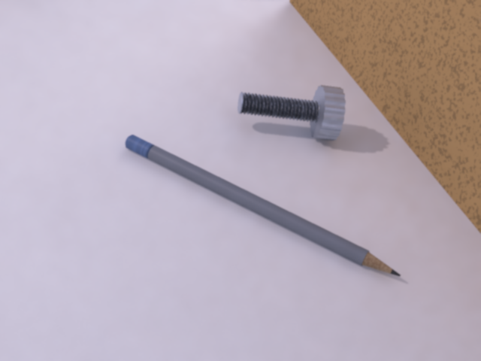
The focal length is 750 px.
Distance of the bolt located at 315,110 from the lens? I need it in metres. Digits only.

0.398

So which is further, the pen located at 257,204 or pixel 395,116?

pixel 395,116

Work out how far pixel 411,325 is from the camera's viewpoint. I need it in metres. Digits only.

0.299

